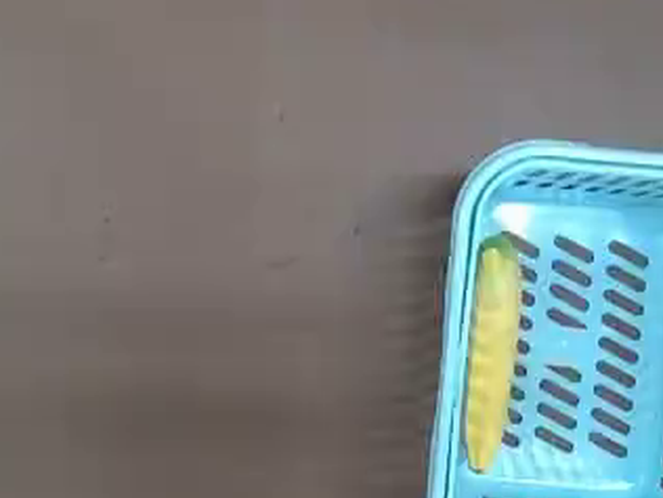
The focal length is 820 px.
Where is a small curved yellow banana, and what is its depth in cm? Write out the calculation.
Location: (496, 318)
Edges: (481, 471), (503, 235)
Size in the image = sqrt((503 - 481)^2 + (471 - 235)^2) = 237 px
Real size: about 17.3 cm
Depth = focal length * real size / size in the image = 820 * 17.3 / 237 = 59.9 cm
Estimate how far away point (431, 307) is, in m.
0.619
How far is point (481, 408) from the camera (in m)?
0.573
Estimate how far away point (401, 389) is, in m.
0.624
